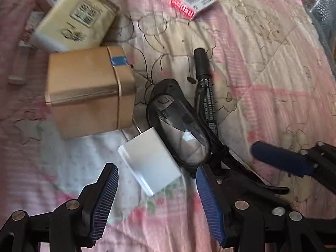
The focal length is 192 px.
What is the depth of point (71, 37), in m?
0.129
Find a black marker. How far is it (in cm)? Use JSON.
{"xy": [205, 87], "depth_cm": 18.0}
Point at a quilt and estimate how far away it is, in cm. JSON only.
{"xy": [250, 47], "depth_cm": 24.0}
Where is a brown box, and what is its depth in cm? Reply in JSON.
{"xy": [90, 91], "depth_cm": 10.3}
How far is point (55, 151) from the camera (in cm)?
13.0
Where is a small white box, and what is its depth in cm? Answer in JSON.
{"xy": [149, 159], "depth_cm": 13.4}
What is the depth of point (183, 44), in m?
0.197
